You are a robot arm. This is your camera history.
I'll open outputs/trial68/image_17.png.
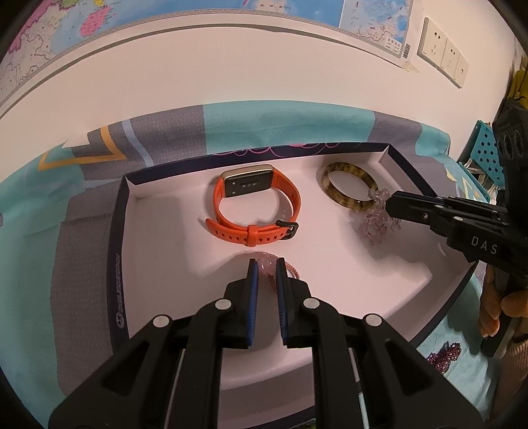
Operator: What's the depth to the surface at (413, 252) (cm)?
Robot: 15.3 cm
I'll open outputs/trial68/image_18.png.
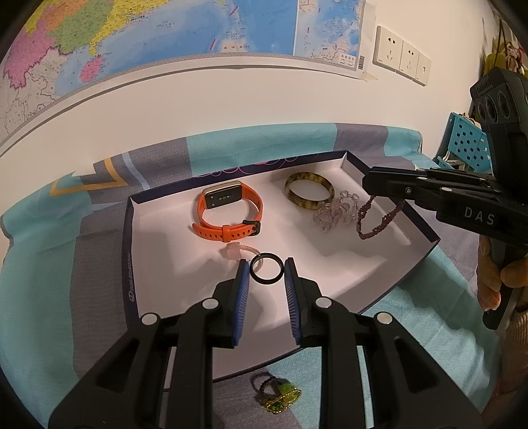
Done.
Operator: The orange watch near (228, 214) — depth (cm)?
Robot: 21.1 cm
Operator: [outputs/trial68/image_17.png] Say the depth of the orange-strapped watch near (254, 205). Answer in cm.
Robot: 16.6 cm
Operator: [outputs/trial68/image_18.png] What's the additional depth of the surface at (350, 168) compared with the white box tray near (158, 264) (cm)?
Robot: 11.7 cm
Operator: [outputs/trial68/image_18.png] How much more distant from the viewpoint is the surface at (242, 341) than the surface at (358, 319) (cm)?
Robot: 5.4 cm
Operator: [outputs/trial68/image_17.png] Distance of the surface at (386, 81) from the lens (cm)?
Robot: 23.2 cm
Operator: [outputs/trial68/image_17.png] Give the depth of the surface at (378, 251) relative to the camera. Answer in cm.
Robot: 15.1 cm
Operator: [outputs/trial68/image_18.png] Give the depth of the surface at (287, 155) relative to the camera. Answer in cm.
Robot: 32.0 cm
